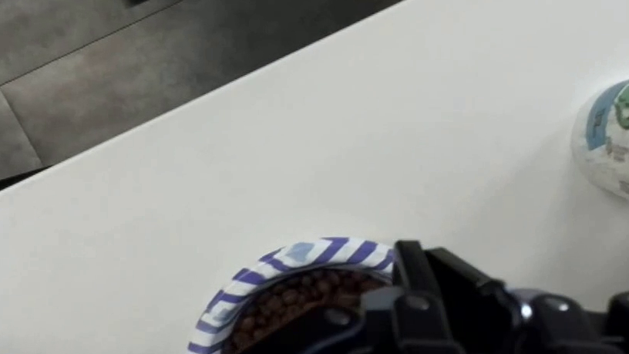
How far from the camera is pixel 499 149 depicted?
0.311m

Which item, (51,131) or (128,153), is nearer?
(128,153)

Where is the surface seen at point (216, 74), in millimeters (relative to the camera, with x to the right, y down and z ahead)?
(-200, -207, 1172)

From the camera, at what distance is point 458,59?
0.304 m

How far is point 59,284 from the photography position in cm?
30.5

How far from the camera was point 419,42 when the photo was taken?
0.302 meters

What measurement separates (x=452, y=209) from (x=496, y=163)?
1.37 inches

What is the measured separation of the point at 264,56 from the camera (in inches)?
46.09

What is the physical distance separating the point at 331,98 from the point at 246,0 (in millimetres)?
917

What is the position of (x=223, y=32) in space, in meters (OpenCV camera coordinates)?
(-0.181, -0.287, 1.160)

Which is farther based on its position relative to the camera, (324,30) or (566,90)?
(324,30)

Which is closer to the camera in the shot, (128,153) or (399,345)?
(399,345)

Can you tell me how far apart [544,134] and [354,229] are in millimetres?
117

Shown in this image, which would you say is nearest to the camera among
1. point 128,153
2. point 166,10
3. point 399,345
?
point 399,345

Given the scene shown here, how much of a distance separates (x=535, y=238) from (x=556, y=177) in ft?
0.120

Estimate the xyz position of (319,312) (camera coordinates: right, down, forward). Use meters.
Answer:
(0.001, 0.029, 0.119)

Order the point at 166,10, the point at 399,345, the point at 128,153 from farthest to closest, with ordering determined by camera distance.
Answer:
the point at 166,10 → the point at 128,153 → the point at 399,345

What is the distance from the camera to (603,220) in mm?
320

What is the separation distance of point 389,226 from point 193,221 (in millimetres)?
108

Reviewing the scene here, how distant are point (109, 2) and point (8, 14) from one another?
0.645 ft

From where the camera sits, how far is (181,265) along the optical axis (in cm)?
30.8

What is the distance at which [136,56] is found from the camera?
3.807ft

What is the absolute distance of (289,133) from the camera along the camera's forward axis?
30.3cm
